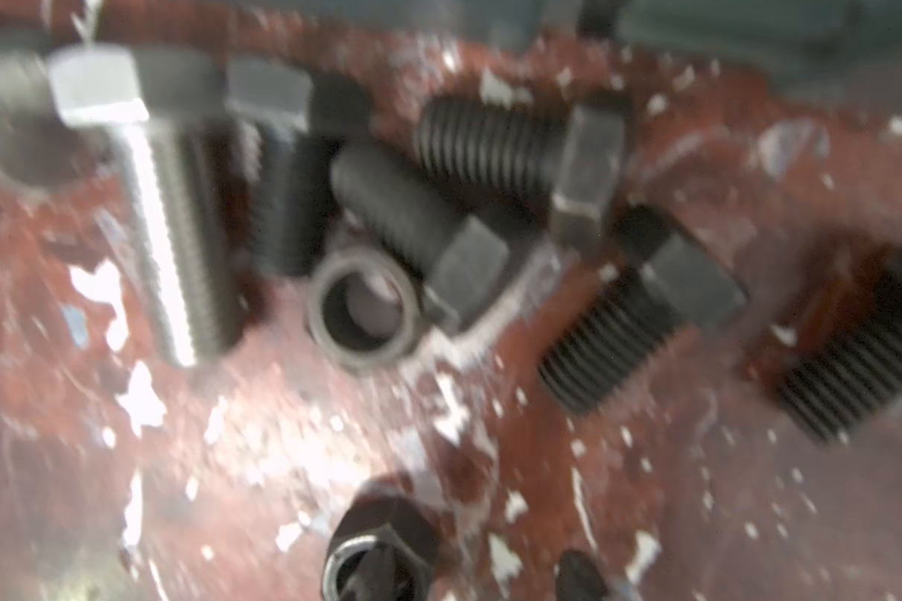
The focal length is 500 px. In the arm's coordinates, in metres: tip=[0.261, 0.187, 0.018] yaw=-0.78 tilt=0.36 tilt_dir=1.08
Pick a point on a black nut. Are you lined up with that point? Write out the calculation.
Black nut: pixel (404, 533)
Going straight down, the gripper lands at: (470, 539)
Error right in the picture ~ -0.013 m
Error up in the picture ~ 0.006 m
Picture right, in the arm's axes = (cos(yaw), sin(yaw)) = (cos(-0.78), sin(-0.78)) = (0.711, -0.703)
Picture up, in the arm's axes = (-sin(yaw), cos(yaw)) = (0.703, 0.711)
Move = error right * picture right + error up * picture up = -0.013 * (0.711, -0.703) + 0.006 * (0.703, 0.711) = (-0.005, 0.013) m
Target = tip + move = (0.261, 0.187) + (-0.005, 0.013) = (0.256, 0.200) m
Distance to move = sqrt((-0.005)**2 + 0.013**2) = 0.014 m
Lined up (within 0.02 m)? 0.014 < 0.02, so yes
